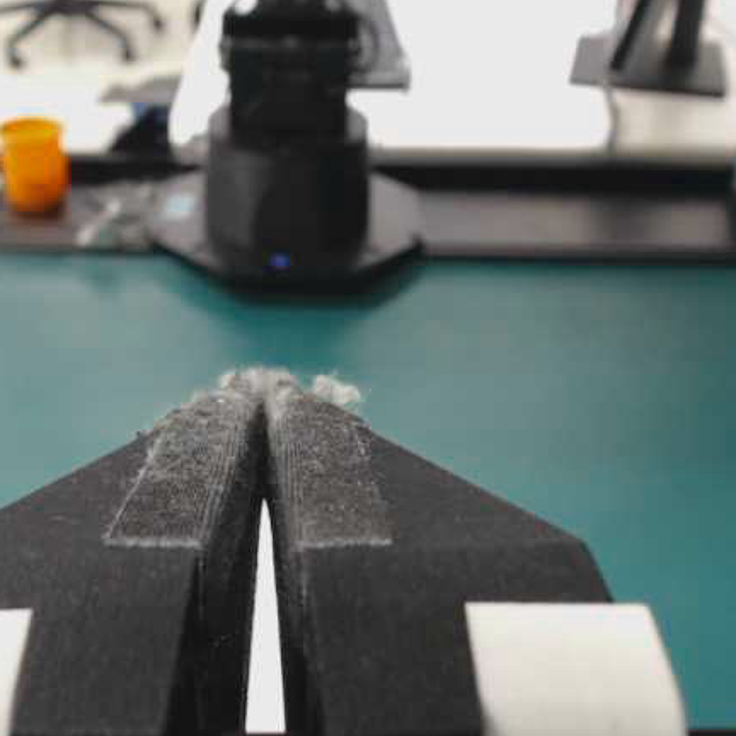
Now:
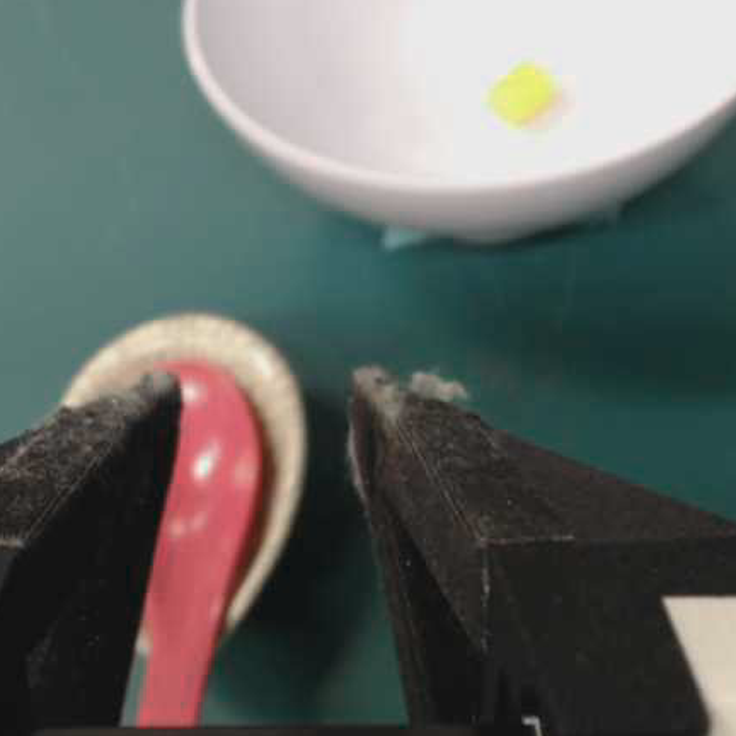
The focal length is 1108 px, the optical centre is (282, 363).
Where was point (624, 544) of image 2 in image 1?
on the gripper
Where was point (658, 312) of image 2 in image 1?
out of view
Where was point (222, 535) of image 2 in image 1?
out of view
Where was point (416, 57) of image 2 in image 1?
[263, 652]
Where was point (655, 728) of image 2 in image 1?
on the gripper
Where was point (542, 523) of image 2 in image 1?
on the gripper
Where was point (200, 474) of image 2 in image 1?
out of view
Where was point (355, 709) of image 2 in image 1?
out of view
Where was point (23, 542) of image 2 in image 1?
on the gripper
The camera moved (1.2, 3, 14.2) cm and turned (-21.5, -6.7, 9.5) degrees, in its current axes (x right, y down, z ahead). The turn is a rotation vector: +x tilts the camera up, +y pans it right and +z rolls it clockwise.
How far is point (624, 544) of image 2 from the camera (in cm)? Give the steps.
Same point in image 1: it moves with the camera, so can't triangulate
Depth by eye ≈ 8.9 cm
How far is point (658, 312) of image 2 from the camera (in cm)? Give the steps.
Same point in image 1: out of view, so can't triangulate
Depth by eye ≈ 28.7 cm
